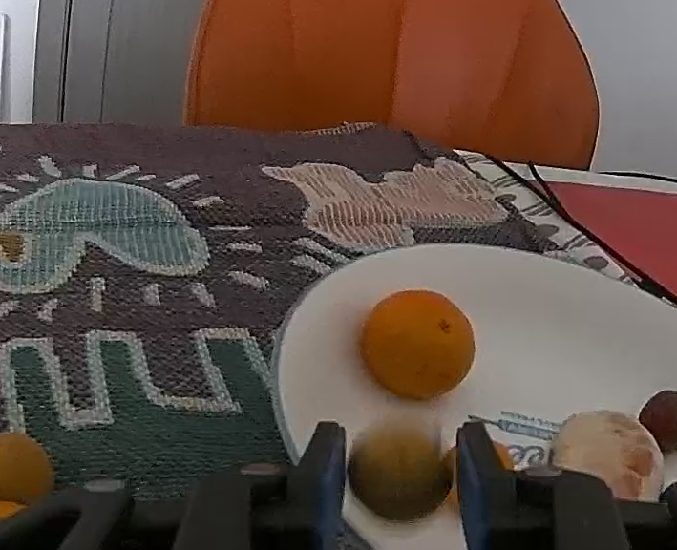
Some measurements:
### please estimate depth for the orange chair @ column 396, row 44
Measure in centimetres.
That's 77.2 centimetres.

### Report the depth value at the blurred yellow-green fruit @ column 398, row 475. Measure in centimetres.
Approximately 13.3 centimetres.

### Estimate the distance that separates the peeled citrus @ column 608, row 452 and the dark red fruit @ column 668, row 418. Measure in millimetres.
42 millimetres or so.

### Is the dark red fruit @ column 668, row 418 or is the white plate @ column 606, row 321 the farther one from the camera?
Probably the white plate.

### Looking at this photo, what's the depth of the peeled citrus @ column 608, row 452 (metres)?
I'd say 0.237 metres.

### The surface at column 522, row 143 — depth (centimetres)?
79.1 centimetres.

